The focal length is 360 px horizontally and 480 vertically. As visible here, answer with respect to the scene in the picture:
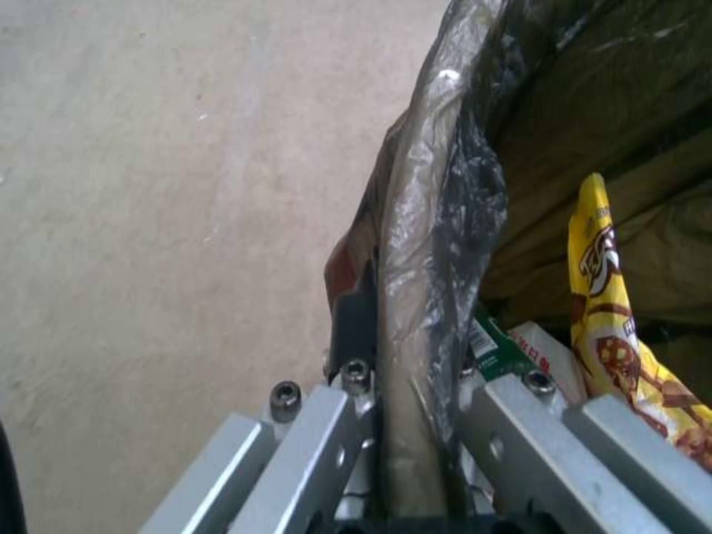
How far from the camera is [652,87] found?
17.3 centimetres

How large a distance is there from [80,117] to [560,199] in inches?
34.05

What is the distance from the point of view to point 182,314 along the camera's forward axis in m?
0.527

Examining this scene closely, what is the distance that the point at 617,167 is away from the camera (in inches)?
7.81

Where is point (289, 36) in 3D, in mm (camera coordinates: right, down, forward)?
(-154, -414, 841)

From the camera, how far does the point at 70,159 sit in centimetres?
66.4

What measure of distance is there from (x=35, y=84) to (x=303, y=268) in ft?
2.276

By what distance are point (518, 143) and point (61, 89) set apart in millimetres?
937

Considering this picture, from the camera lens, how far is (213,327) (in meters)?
0.519

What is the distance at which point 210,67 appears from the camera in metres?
0.790

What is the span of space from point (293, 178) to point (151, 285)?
26.2cm

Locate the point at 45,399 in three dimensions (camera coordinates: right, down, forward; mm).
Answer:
(-409, 125, 472)

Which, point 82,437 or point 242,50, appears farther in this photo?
point 242,50

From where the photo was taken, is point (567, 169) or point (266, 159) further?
point (266, 159)

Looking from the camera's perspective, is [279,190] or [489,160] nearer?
[489,160]

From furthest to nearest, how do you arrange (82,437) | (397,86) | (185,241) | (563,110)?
(397,86) > (185,241) > (82,437) > (563,110)

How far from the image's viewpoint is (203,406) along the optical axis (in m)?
0.472

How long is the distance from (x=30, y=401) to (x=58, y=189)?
304mm

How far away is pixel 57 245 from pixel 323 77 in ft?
1.758

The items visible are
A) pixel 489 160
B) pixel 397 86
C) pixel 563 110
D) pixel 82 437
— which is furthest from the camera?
pixel 397 86

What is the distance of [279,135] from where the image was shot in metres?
0.694

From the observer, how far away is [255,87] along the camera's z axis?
0.759 m

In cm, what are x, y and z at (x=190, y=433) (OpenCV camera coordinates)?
(-20.9, 15.3, 45.6)
